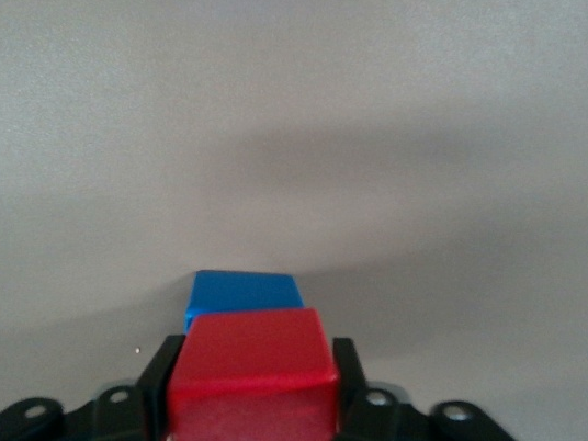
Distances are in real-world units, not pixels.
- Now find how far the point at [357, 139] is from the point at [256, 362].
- 12 cm
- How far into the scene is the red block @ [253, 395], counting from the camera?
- 13 cm
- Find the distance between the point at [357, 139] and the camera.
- 21 cm
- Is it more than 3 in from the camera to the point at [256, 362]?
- yep
